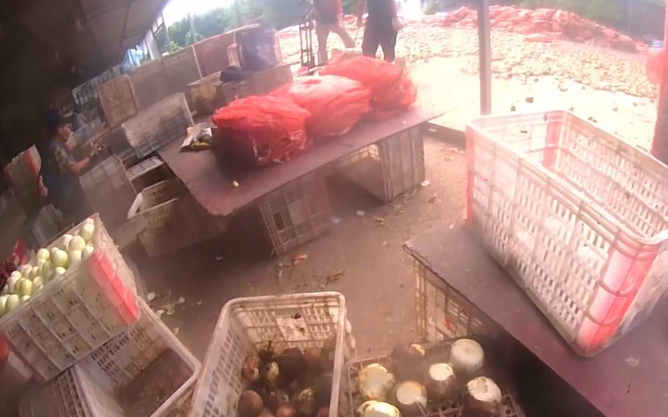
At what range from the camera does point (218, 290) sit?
1.252 meters

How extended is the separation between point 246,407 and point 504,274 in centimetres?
68.1

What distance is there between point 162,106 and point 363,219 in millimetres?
1405

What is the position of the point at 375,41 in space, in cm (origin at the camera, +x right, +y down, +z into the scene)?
(24.5, -114.7, 223.6)

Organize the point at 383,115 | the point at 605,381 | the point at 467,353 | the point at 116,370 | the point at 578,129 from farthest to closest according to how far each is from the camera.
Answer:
the point at 383,115 > the point at 116,370 > the point at 578,129 > the point at 467,353 > the point at 605,381

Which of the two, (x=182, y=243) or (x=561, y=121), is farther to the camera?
(x=182, y=243)

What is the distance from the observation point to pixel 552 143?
0.691 metres

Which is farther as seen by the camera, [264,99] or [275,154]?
[264,99]

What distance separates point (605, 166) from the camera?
56.5cm

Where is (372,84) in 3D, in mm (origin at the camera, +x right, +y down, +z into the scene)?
(137, -483, 1315)

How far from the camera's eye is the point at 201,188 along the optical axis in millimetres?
1222

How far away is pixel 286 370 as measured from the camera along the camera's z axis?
0.823 metres

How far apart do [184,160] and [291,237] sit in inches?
26.84

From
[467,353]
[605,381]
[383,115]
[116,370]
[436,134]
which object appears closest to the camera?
[605,381]

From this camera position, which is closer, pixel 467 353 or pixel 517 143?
pixel 467 353

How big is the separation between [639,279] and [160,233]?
160.6 cm

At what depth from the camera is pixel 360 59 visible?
1.462 metres

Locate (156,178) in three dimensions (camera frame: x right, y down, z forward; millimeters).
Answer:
(-969, -200, 1783)

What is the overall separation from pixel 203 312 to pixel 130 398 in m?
0.422

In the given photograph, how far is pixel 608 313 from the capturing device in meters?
0.387

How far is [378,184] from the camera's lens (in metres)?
1.436

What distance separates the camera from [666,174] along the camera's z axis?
0.413m

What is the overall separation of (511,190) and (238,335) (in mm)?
718
